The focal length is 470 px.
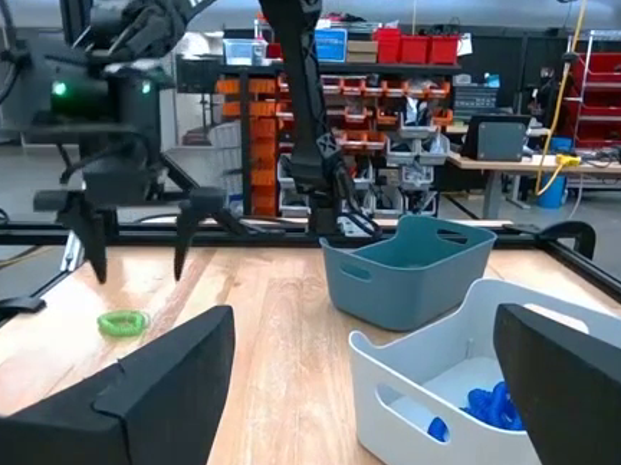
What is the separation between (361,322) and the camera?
1.670 ft

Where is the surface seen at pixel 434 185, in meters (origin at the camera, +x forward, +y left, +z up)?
(2.376, -0.643, 0.240)

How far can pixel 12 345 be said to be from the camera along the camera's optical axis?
18.08 inches

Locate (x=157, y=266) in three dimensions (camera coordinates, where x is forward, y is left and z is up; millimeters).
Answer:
(667, 221, -49)

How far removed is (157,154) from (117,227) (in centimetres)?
38.2

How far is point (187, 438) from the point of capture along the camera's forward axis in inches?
3.06

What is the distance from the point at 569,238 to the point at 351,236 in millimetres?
359

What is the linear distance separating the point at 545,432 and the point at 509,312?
0.025 m

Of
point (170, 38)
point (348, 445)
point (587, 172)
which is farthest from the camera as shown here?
point (587, 172)

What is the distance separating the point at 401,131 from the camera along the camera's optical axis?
2.191m

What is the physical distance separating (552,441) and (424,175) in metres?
2.264

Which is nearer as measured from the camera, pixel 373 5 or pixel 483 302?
pixel 483 302

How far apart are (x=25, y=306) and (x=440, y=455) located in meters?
0.482

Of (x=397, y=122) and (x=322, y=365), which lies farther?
(x=397, y=122)

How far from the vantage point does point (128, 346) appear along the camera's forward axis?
1.501 feet

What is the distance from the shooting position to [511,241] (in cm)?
75.4

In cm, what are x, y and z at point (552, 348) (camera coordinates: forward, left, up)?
(8.1, -4.4, -2.1)

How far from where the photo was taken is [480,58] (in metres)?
4.318

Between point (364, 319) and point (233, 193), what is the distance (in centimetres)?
245.2

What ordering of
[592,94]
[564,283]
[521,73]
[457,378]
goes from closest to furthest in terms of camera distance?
[457,378] → [564,283] → [592,94] → [521,73]

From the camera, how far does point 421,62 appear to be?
217.4 cm

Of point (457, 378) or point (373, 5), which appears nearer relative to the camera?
point (457, 378)

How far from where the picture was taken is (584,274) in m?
0.640
